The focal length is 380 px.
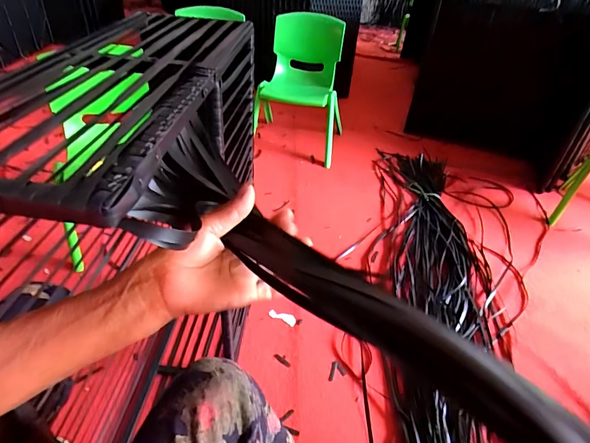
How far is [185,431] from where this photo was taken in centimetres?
34.6

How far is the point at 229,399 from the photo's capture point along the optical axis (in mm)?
378

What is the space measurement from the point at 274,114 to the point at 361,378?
1405 mm

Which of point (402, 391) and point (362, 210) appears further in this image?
point (362, 210)

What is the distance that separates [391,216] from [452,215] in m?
0.212

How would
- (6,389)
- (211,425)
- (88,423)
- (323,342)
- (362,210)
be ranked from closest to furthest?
(6,389), (211,425), (88,423), (323,342), (362,210)

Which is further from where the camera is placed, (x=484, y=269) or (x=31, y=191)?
(x=484, y=269)

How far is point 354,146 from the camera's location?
1648 mm

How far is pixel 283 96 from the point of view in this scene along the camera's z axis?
158.9 cm

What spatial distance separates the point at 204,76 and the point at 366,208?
109.8cm

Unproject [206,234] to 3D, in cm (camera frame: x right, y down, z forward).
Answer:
(-7.0, 1.0, 29.6)

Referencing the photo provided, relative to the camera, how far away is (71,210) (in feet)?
0.704

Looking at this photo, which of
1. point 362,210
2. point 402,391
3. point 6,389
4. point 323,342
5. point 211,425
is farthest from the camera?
point 362,210

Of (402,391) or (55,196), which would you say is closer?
(55,196)

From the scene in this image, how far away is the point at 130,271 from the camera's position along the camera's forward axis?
0.920ft

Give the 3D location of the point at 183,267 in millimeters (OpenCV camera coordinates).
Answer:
(-84, 34, 283)

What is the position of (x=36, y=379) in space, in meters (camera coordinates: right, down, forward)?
(-0.176, 0.107, 0.256)

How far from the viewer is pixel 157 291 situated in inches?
10.60

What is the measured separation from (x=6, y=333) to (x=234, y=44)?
38.0cm

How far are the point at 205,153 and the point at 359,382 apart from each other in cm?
67.5

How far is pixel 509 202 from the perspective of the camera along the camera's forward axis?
1.467 m

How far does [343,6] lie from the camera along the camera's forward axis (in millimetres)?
1907

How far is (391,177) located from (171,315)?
1.378 meters
